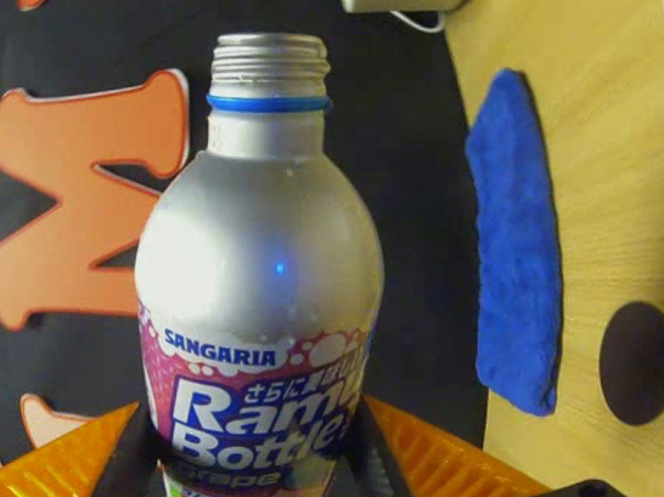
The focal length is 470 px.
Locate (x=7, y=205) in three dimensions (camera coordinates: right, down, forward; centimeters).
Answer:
(-43.7, -6.0, 50.9)

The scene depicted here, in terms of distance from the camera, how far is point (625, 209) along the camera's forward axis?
27.0cm

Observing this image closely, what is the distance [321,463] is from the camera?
0.403 ft

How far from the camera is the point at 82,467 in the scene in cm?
9.1

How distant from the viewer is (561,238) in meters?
0.37

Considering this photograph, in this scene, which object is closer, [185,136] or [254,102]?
[254,102]

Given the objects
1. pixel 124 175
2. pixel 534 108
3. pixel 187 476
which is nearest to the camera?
pixel 187 476

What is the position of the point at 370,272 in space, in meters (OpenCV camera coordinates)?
(0.009, 0.006, 0.103)

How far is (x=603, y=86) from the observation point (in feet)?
0.90

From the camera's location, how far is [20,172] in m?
0.50

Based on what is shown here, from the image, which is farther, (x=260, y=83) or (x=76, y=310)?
(x=76, y=310)

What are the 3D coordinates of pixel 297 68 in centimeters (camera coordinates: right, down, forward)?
(-0.6, -4.1, 8.6)

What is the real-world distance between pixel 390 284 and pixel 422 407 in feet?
0.59

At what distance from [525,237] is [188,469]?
366 millimetres

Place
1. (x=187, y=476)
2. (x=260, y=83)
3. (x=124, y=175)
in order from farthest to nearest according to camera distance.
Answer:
(x=124, y=175) > (x=187, y=476) > (x=260, y=83)

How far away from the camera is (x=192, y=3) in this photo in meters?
0.51

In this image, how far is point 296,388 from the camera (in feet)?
0.33

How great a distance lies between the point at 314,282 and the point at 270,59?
52mm

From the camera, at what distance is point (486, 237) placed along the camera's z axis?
489 mm

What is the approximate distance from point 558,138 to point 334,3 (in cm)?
36.5

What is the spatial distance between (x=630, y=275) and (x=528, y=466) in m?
0.28

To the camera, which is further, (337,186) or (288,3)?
(288,3)

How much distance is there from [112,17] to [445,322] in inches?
25.04
